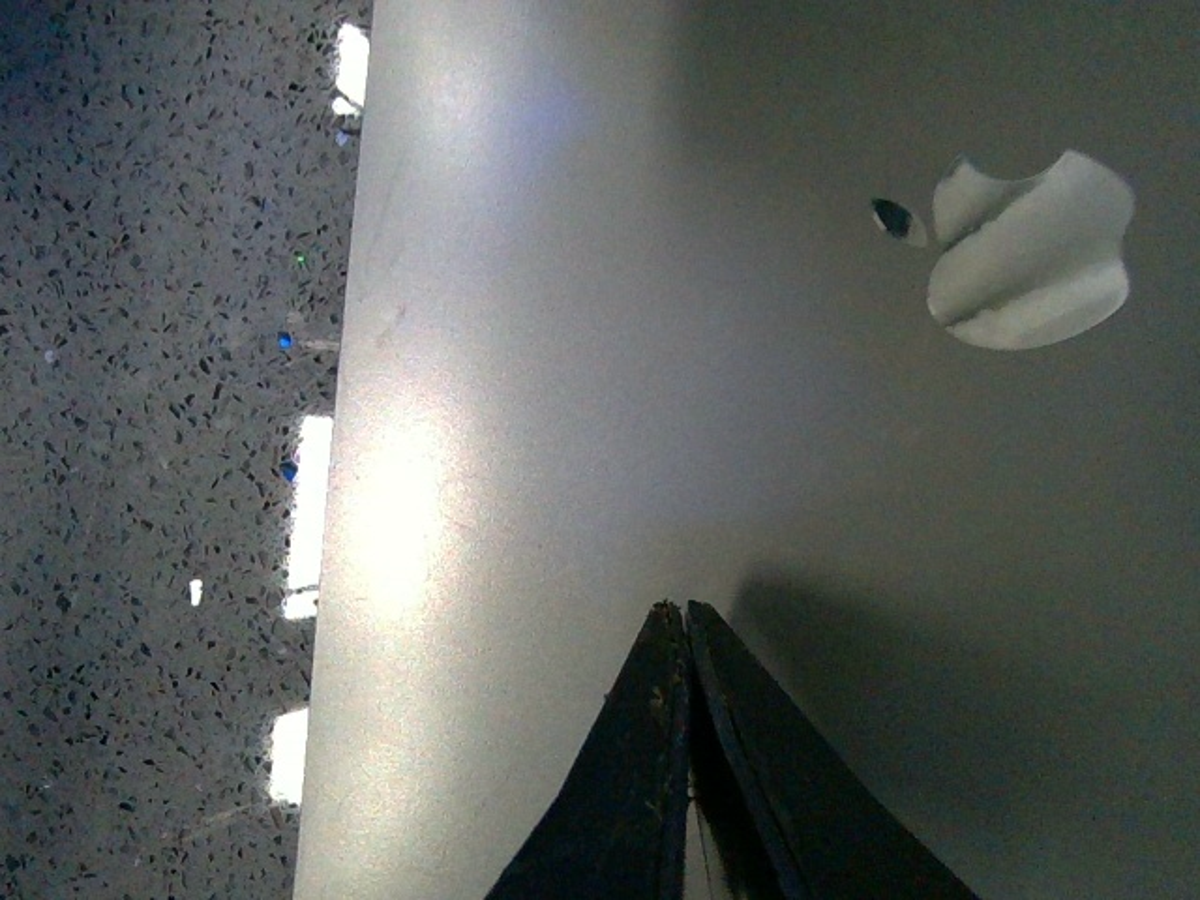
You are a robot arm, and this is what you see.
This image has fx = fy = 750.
With the gripper at the image centre, which of its sides is less likely to bump the logo, right or left? Left.
If the logo slid steadily leftward across the picture while the lid stayed put, would their side-to-side gap shrink at first? Yes.
